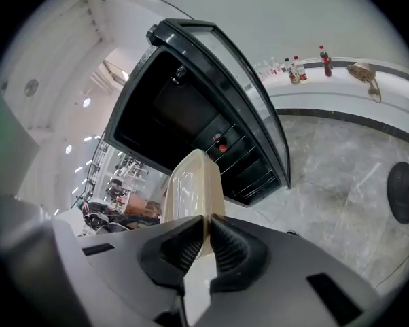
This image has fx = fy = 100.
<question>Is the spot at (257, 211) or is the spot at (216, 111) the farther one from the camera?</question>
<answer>Comparing the spot at (257, 211) with the spot at (216, 111), the object at greater depth is the spot at (257, 211).</answer>
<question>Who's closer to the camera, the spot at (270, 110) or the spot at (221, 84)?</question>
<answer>In this photo, of the spot at (270, 110) and the spot at (221, 84), the one closer to the camera is the spot at (221, 84).</answer>
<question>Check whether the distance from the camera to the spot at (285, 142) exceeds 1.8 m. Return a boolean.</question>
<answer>False</answer>
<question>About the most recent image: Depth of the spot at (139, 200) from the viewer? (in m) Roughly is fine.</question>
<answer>The depth of the spot at (139, 200) is 2.10 m.</answer>
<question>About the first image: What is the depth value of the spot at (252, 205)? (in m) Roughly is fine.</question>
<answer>From where the picture was taken, the spot at (252, 205) is about 0.88 m away.</answer>
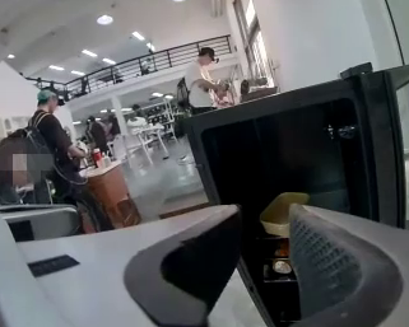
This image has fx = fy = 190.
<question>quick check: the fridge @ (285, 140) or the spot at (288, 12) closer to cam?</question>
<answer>Between the fridge @ (285, 140) and the spot at (288, 12), the lens is nearest to the fridge @ (285, 140).</answer>
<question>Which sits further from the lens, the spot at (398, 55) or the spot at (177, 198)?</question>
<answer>From the camera's viewpoint, the farther of the spot at (177, 198) and the spot at (398, 55) is the spot at (177, 198).</answer>
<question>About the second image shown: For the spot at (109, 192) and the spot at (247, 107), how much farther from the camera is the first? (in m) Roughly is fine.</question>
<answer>The extra depth of the spot at (109, 192) over the spot at (247, 107) is 1.94 m.</answer>
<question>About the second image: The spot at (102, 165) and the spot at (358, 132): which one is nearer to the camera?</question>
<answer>Between the spot at (102, 165) and the spot at (358, 132), the lens is nearest to the spot at (358, 132).</answer>
